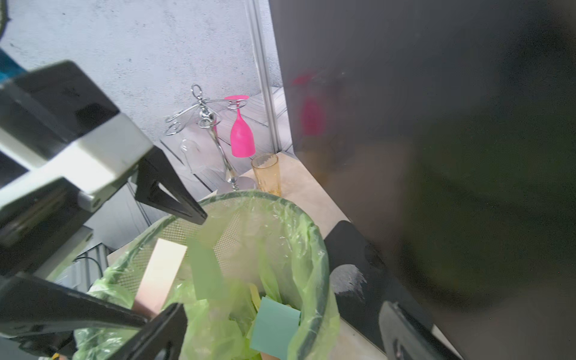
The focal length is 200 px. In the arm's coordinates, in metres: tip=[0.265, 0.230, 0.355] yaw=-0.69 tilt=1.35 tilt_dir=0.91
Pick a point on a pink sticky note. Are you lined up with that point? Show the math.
Pink sticky note: at (158, 274)
Where the gripper would land if lowered vertically: (300, 356)
Offset right in the image: about -0.098 m
Offset up in the image: about 0.033 m
Image right, in the arm's axes = (cos(yaw), sin(yaw)) = (cos(-0.69), sin(-0.69)) = (0.771, -0.637)
Image up, in the arm's axes = (-sin(yaw), cos(yaw)) = (0.637, 0.771)
Move = offset right * image right + offset up * image up = -0.098 * (0.771, -0.637) + 0.033 * (0.637, 0.771) = (-0.055, 0.088) m
Target = tip + move = (0.265, 0.230) + (-0.055, 0.088) = (0.210, 0.318) m
Length of the move = sqrt((-0.055)^2 + 0.088^2) = 0.104 m
Lined up (within 0.02 m)? 0.104 >= 0.02, so no
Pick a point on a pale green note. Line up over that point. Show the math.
Pale green note: at (205, 271)
Where the gripper would land if lowered vertically: (300, 356)
Offset right in the image: about -0.126 m
Offset up in the image: about 0.099 m
Image right, in the arm's axes = (cos(yaw), sin(yaw)) = (cos(-0.69), sin(-0.69)) = (0.771, -0.637)
Image up, in the arm's axes = (-sin(yaw), cos(yaw)) = (0.637, 0.771)
Move = offset right * image right + offset up * image up = -0.126 * (0.771, -0.637) + 0.099 * (0.637, 0.771) = (-0.034, 0.157) m
Target = tip + move = (0.265, 0.230) + (-0.034, 0.157) = (0.231, 0.387) m
Length of the move = sqrt((-0.034)^2 + 0.157^2) = 0.161 m
Already lined up (within 0.02 m)? 0.161 >= 0.02, so no
